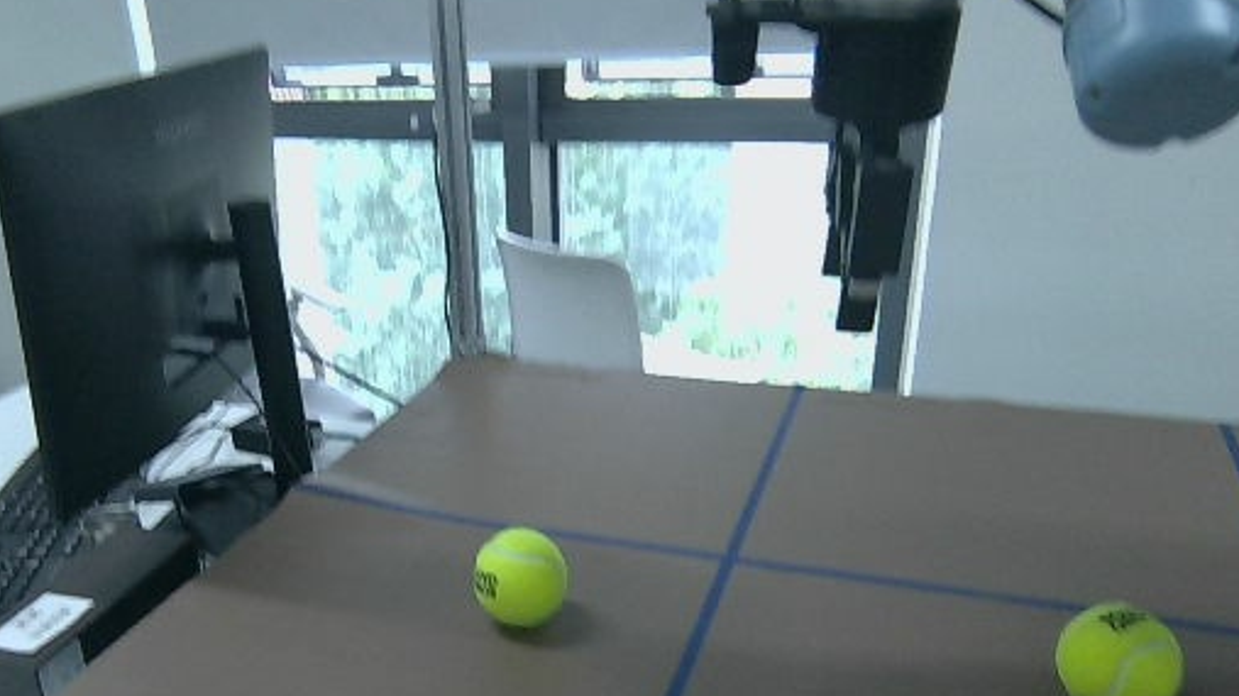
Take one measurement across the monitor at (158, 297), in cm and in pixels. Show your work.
Physical span ≈ 30.1 cm
Endpoints: (123, 80), (179, 427)
Span in the image = √((179 − 123)² + (427 − 80)²) = 351 px
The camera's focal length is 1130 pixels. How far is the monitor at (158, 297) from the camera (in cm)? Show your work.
Distance from the camera = focal length × physical span ÷ span in the image = 1130 × 30.1 ÷ 351 = 96.9 cm
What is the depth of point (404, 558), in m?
1.09
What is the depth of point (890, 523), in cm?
111.4
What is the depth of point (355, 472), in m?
1.30
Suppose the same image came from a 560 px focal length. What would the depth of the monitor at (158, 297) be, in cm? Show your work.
Distance from the camera = focal length × physical span ÷ span in the image = 560 × 30.1 ÷ 351 = 48.0 cm
